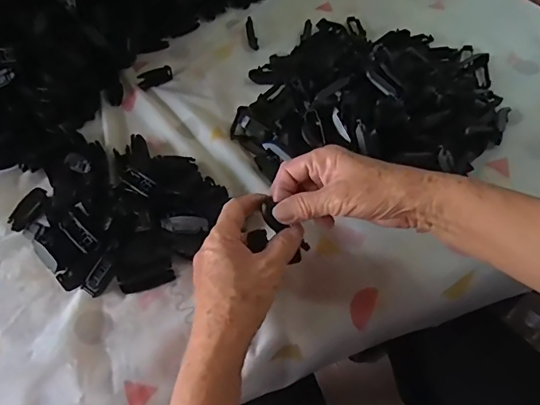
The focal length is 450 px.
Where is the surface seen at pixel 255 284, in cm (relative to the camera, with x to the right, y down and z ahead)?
(-1.0, 5.8, 31.9)

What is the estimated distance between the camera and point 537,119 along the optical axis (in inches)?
20.98

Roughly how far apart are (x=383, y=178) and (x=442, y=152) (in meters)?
0.150

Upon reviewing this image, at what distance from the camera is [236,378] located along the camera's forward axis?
298 millimetres

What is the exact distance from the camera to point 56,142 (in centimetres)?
50.9

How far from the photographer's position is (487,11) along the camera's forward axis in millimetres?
643

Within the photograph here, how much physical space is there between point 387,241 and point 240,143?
0.683ft

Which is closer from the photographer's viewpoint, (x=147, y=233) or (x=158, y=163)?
(x=147, y=233)

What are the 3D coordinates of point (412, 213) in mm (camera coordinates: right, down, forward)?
(113, 8, 353)

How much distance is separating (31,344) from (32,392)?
43 millimetres

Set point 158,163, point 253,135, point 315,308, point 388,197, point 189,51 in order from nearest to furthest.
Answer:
point 388,197, point 315,308, point 158,163, point 253,135, point 189,51

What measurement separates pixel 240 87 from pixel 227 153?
130 mm

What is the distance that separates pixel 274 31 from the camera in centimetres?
66.0

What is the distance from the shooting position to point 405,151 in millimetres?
468

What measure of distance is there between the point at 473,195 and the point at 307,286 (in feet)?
0.542

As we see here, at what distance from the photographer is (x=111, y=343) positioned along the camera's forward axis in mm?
383

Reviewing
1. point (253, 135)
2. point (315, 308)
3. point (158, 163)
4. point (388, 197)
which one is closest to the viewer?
point (388, 197)

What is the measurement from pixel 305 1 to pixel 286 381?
1.886 feet

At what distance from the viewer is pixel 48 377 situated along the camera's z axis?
1.174ft

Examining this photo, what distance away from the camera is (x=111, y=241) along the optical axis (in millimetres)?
419

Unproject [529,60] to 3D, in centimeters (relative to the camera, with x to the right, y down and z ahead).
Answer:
(34.1, -18.7, 59.0)

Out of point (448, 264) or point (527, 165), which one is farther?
point (527, 165)

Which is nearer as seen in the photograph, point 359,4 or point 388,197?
point 388,197
